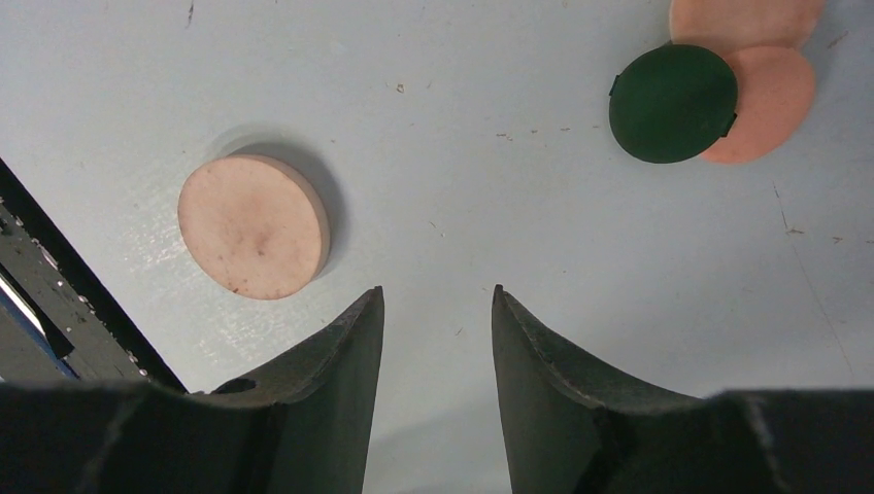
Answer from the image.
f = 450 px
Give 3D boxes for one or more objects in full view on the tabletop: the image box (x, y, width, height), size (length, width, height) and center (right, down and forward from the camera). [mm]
beige round disc: [701, 47, 114, 117], [48, 38, 17], [143, -63, 197] mm

